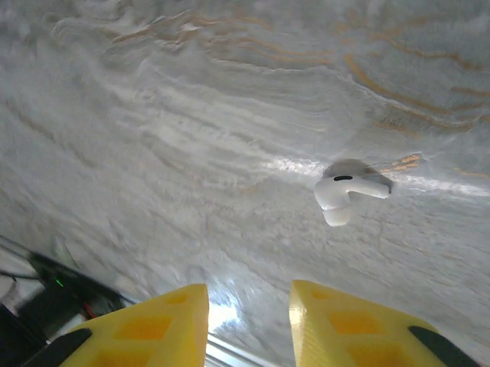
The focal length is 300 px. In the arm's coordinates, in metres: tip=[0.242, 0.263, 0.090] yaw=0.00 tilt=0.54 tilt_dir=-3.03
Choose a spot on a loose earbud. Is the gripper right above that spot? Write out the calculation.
Loose earbud: pixel (344, 195)
Where the gripper would land: (325, 189)
Error right in the picture ≈ 0.010 m
Error up in the picture ≈ -0.001 m
Picture right, in the arm's axes = (cos(yaw), sin(yaw)) = (cos(0.00), sin(0.00)) = (1.000, 0.000)
Picture up, in the arm's axes = (-sin(yaw), cos(yaw)) = (0.000, 1.000)
Move = error right × picture right + error up × picture up = 0.010 × (1.000, 0.000) + (-0.001) × (0.000, 1.000) = (0.010, -0.001) m
Target = tip + move = (0.242, 0.263) + (0.010, -0.001) = (0.252, 0.262) m
Length of the move = √(0.010² + (-0.001)²) = 0.010 m
Lined up (within 0.02 m)? 0.010 < 0.02, so yes
